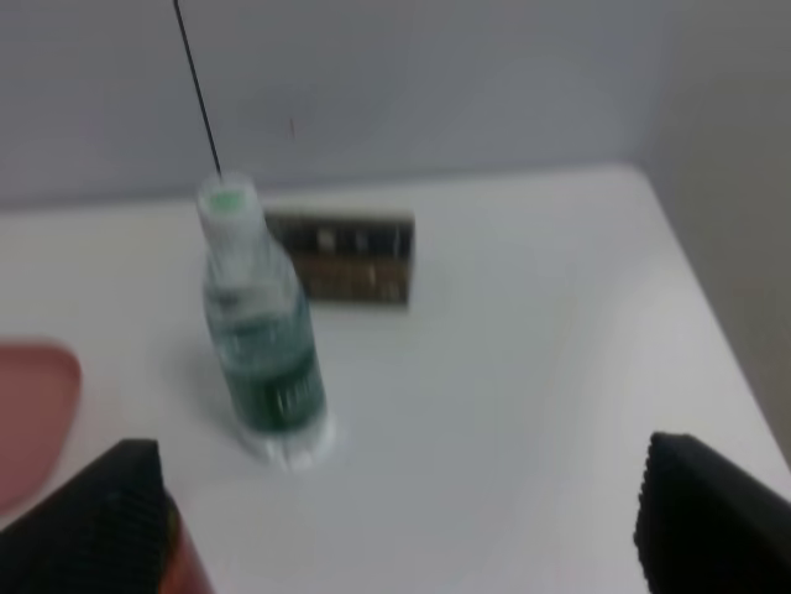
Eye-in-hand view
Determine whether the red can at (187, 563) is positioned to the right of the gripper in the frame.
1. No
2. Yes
1. No
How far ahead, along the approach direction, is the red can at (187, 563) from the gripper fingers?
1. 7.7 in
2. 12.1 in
1. 7.7 in
